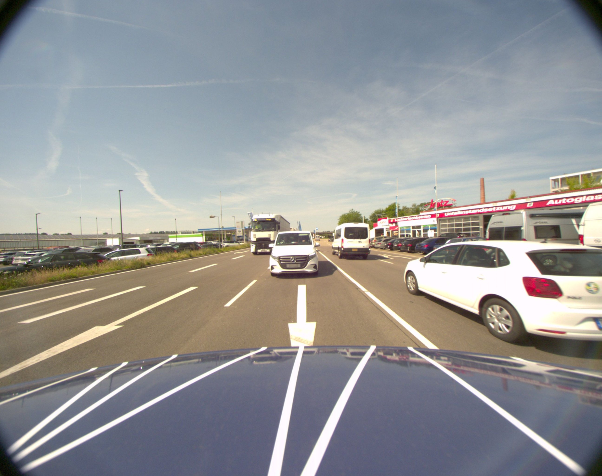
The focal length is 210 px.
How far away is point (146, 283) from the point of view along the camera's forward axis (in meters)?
8.30

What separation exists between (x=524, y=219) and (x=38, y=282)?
63.3 ft

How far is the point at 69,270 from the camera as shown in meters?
8.78

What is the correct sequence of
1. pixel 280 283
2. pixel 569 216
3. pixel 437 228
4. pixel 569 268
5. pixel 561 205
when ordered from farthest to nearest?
pixel 437 228
pixel 561 205
pixel 569 216
pixel 280 283
pixel 569 268

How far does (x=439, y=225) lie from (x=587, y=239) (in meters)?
25.7

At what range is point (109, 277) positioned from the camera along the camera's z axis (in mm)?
9599

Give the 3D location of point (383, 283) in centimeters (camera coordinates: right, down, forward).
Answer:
(291, 154, 753)

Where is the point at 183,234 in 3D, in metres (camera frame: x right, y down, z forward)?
(-40.06, -1.91, 71.45)

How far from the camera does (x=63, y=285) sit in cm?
790

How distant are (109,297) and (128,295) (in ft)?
1.44

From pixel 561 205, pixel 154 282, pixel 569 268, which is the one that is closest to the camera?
pixel 569 268

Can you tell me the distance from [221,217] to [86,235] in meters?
76.5

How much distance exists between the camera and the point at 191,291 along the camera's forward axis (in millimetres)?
6890

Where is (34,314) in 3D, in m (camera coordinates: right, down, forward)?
(-6.43, 1.77, 5.08)

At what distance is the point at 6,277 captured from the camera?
6.95m

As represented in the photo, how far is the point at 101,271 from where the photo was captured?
32.9 feet

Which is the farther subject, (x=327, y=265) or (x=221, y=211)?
(x=221, y=211)

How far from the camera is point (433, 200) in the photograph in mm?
39168

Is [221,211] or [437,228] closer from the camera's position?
[221,211]

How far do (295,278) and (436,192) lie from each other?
33.6 metres

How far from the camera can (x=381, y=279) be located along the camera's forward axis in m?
8.27

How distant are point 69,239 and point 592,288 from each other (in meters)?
94.2

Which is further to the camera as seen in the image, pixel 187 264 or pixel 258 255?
pixel 258 255
